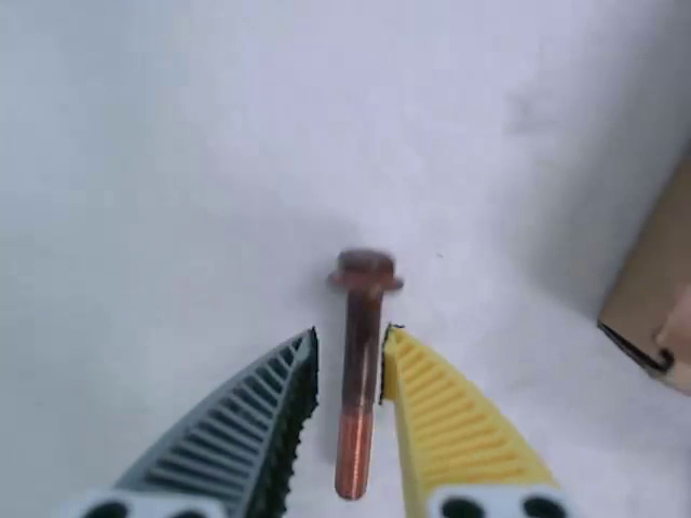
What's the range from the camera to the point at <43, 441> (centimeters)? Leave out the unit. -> 16.0
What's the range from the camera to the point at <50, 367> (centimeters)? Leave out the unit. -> 15.8
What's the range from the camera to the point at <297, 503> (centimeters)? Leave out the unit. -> 15.9
